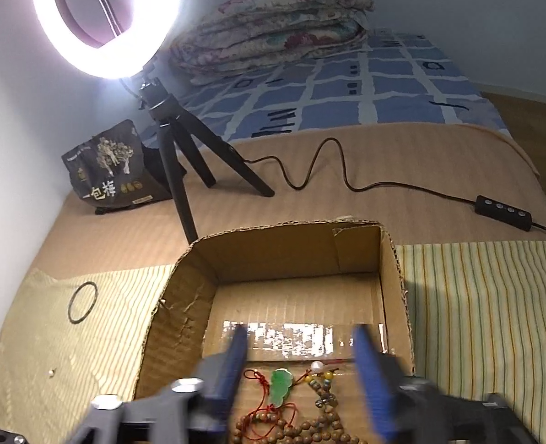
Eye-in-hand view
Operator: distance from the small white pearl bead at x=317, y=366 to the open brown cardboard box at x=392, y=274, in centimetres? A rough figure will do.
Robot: approx 9 cm
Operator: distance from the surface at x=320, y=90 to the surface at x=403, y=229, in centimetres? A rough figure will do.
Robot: approx 48 cm
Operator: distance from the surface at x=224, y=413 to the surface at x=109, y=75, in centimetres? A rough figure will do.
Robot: approx 32 cm
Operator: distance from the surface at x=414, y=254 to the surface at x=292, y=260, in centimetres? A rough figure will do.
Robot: approx 11 cm
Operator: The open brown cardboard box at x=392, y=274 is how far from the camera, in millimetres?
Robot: Roughly 171 mm from the viewpoint.
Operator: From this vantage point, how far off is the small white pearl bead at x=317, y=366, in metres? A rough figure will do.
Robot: About 0.18 m.
